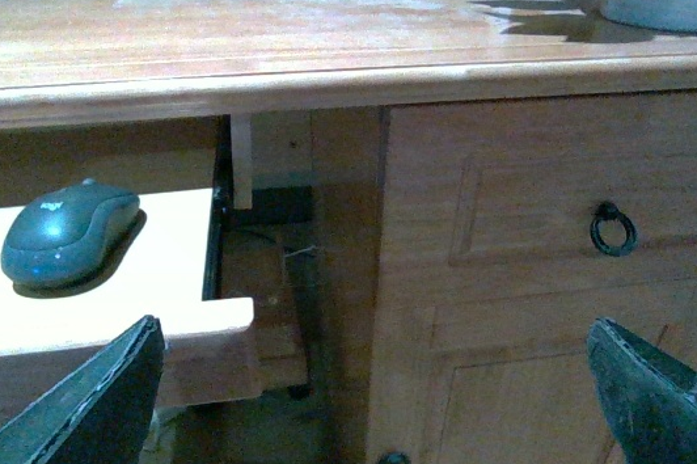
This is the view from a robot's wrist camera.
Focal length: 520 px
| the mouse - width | 5.2 cm |
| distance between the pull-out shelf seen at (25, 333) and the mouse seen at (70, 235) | 6.6 cm |
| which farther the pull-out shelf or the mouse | The mouse |
